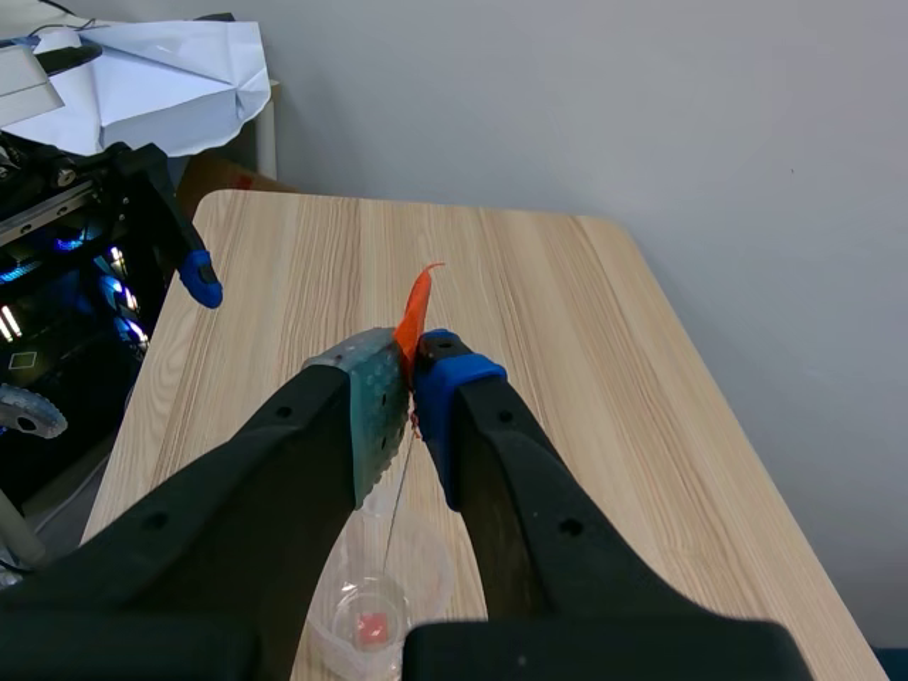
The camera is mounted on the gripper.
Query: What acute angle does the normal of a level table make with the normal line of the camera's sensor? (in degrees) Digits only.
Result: 45
